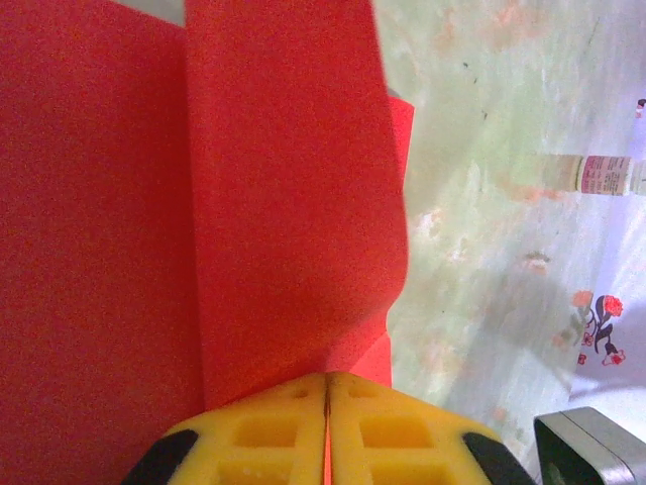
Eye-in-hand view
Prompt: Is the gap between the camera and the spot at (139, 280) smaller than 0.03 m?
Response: no

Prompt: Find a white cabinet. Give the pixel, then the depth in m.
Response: I'd need a view that shows the white cabinet, and this one doesn't.

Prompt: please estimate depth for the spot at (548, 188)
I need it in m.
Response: It's roughly 0.24 m from the lens.

